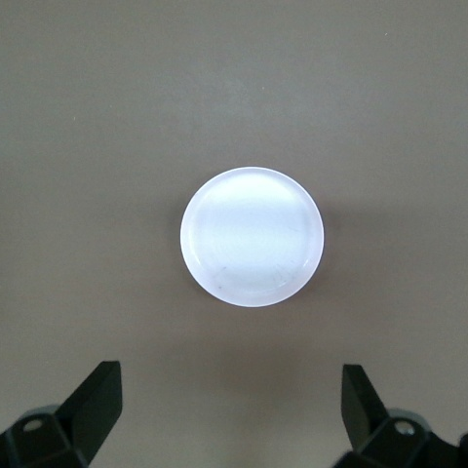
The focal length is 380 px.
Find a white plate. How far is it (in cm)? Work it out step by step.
Location: (252, 236)
Endpoints: (202, 186), (302, 286)
Span in the image = √((302 - 202)² + (286 - 186)²) = 141 px
Real span ≈ 18.5 cm
Distance = focal length · real span / span in the image = 380 · 18.5 / 141 = 49.9 cm
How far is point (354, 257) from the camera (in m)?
0.510
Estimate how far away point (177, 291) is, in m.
0.522
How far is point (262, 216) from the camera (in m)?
0.496
